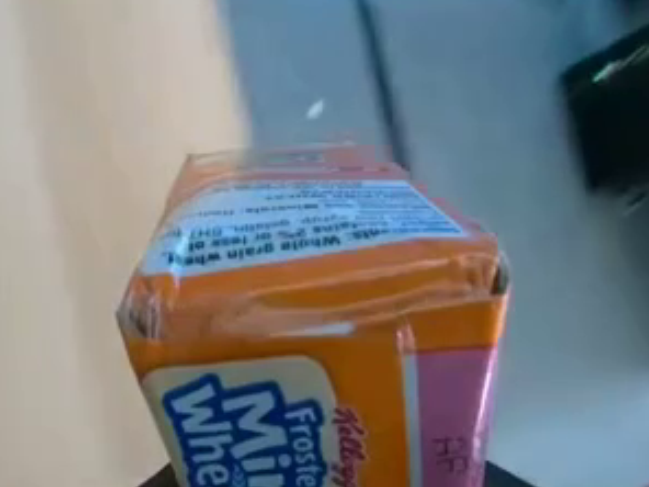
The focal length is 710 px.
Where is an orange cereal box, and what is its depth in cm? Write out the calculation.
Position in the image: (312, 314)
Edges: (165, 444), (483, 444)
Size in the image = 483 - 165 = 318 px
Physical size ≈ 3.3 cm
Distance = focal length × physical size / size in the image = 710 × 3.3 / 318 = 7.4 cm
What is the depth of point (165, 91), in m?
0.330
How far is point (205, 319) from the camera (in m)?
0.068
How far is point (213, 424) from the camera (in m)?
0.072
